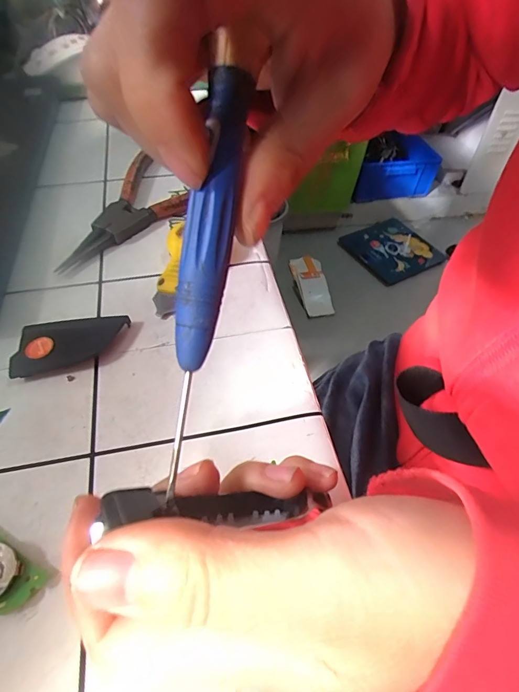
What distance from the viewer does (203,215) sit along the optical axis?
0.334ft

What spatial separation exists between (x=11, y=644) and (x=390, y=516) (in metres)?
0.135

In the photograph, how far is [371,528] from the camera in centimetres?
8.2

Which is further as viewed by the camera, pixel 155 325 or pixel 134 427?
pixel 155 325

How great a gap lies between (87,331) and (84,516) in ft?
0.381

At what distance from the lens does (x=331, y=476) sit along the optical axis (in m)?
0.138

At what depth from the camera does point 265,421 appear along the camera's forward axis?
18.9 centimetres

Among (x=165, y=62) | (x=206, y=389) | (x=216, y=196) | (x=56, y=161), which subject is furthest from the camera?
(x=56, y=161)

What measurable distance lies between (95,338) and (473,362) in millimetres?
182

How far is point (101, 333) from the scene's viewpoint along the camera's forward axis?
0.214 meters

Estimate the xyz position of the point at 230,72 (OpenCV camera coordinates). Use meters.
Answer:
(-0.007, -0.065, 0.098)

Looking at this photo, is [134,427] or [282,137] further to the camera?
[134,427]

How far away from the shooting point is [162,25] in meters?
0.074

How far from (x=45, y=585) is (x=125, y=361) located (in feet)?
0.328

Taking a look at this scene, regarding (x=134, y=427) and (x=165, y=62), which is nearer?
(x=165, y=62)

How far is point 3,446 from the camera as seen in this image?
17.8 centimetres

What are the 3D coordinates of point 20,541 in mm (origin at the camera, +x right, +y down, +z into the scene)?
(-90, 74, 154)

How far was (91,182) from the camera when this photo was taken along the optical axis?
1.029 ft

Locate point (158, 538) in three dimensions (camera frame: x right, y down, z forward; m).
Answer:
(-0.021, 0.040, 0.085)

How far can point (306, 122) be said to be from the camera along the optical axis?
0.114m

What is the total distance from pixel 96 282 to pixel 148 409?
0.098 m

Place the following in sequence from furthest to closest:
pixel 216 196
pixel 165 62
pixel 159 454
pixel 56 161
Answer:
pixel 56 161 > pixel 159 454 > pixel 216 196 > pixel 165 62
